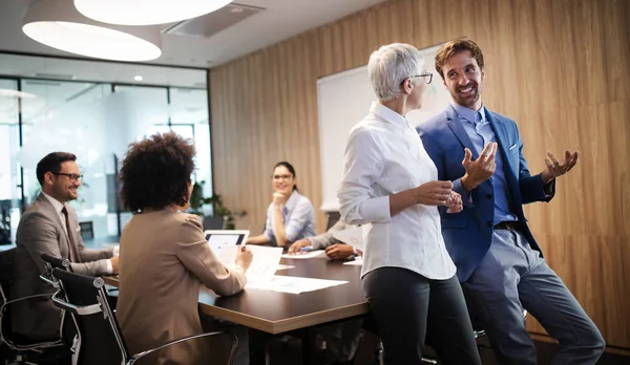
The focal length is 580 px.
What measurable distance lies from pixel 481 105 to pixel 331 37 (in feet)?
13.9

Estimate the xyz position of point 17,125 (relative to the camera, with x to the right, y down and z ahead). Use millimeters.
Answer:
(-3676, -707, 7125)

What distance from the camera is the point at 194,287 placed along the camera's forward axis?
2.30 metres

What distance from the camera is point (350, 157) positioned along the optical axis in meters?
2.11

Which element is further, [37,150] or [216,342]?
[37,150]

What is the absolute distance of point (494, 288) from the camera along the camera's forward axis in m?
2.28

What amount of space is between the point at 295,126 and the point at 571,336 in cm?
524

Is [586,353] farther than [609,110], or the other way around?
[609,110]

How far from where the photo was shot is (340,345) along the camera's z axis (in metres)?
3.95

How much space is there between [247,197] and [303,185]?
54.2 inches

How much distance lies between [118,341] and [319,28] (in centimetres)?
531

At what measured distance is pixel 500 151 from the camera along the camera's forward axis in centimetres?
250

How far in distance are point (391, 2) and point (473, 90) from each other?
3.60 meters

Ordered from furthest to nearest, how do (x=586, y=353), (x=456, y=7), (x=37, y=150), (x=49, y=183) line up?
(x=37, y=150) → (x=456, y=7) → (x=49, y=183) → (x=586, y=353)

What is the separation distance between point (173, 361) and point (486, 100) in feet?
12.1

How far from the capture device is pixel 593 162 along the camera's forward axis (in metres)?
4.25

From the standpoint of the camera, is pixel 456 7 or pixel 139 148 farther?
pixel 456 7

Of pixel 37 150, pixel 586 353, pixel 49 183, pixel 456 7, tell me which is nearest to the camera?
pixel 586 353

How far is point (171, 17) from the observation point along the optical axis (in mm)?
3160

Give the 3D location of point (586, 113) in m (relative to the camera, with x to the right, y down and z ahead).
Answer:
(2.01, -0.51, 4.26)

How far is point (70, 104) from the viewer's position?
24.6 ft

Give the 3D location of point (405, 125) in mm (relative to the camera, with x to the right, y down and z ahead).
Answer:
(345, -217, 2191)

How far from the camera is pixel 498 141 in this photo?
2508 millimetres
